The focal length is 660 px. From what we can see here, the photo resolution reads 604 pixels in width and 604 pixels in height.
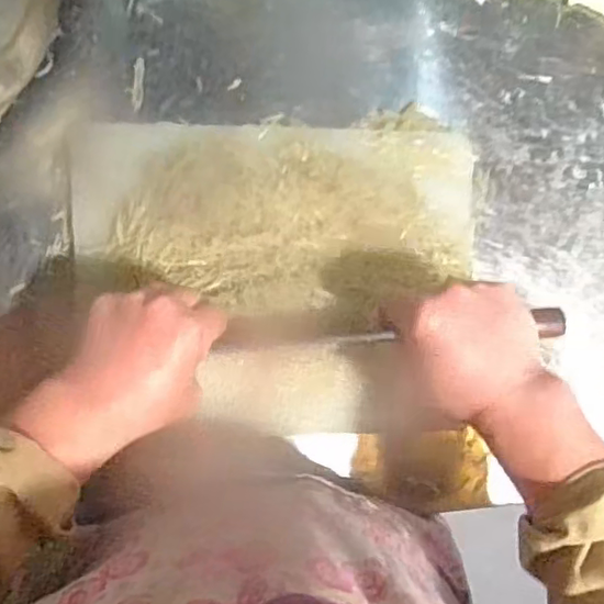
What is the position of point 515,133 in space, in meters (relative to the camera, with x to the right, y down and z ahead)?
(0.197, -0.149, 0.631)

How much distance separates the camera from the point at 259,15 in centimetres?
61.8

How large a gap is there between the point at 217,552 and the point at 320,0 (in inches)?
19.13

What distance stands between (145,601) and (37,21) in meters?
0.45

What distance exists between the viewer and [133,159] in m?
0.58

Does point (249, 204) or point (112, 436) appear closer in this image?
point (112, 436)

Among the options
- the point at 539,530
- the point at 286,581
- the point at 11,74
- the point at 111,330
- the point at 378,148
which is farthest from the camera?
the point at 378,148

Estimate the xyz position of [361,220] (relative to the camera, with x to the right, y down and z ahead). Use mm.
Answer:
(50, -64, 567)

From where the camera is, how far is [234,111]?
2.000 ft

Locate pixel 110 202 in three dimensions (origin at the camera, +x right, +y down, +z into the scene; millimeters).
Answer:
(-160, -78, 567)

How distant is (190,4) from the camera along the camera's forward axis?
0.61m

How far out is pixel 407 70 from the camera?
62.0 centimetres

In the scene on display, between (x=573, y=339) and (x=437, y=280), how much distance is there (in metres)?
0.17

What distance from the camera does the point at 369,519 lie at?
1.399 ft

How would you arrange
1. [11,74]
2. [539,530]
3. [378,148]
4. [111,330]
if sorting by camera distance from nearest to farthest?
[539,530]
[111,330]
[11,74]
[378,148]

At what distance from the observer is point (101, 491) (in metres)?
0.50

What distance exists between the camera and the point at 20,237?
57.4 cm

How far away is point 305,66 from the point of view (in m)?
0.61

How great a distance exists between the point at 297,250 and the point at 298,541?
27.9 centimetres

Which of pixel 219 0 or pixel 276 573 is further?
pixel 219 0

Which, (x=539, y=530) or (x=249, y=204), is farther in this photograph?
(x=249, y=204)

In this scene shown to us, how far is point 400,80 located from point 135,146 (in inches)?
9.47

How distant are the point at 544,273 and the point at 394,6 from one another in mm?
273
